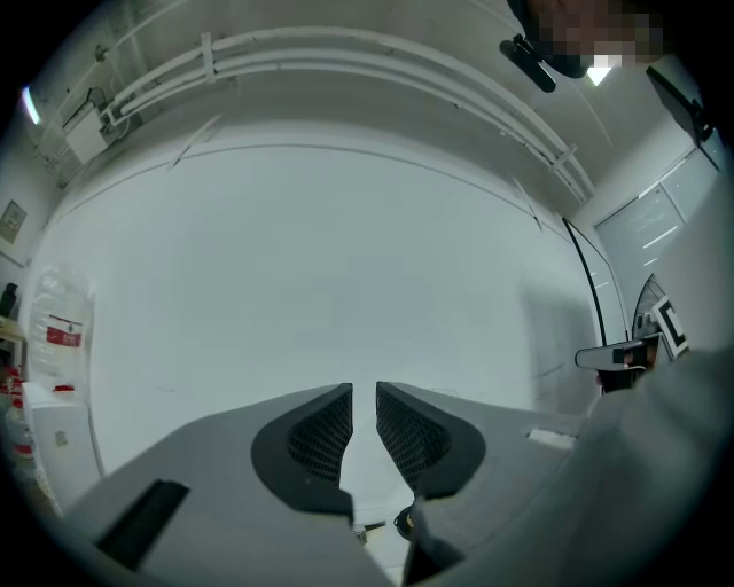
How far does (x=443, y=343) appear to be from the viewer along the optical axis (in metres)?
0.499

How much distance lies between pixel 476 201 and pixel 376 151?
0.639 metres

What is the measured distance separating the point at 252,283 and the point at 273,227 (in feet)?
0.683

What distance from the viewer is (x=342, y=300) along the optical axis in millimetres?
482

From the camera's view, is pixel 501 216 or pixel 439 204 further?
pixel 501 216

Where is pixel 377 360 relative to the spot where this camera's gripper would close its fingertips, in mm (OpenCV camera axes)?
(20, 125, 333)

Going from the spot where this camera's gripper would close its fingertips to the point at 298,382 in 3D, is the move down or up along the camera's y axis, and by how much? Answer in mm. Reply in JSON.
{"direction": "down", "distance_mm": 166}

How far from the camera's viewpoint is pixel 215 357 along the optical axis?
1.163ft

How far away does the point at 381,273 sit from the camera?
538 mm

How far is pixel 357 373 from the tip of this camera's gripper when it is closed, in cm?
34.8

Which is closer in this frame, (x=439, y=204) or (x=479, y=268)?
(x=479, y=268)

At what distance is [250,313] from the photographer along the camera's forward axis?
41.6cm

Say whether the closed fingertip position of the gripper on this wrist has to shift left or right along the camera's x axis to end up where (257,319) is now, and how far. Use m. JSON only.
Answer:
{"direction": "left", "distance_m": 0.302}

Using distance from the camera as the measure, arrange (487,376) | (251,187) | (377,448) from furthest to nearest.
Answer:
(251,187) → (487,376) → (377,448)

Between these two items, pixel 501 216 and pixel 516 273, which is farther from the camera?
pixel 501 216

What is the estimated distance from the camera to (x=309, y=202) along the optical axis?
1.915ft

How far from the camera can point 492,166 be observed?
1254mm

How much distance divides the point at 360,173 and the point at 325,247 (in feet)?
1.481

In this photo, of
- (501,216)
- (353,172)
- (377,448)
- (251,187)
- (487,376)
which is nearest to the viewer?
(377,448)

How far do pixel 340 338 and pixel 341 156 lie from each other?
861mm

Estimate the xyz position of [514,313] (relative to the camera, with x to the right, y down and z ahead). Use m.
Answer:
(0.635, 0.086, 0.613)

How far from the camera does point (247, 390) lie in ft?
1.140

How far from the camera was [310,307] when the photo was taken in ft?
1.498

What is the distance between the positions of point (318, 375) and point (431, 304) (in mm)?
396

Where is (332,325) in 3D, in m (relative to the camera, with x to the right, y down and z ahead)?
(-0.094, 0.084, 0.453)

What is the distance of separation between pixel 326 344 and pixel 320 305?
107 mm

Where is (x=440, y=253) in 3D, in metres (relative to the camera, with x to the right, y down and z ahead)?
(0.281, -0.152, 0.623)
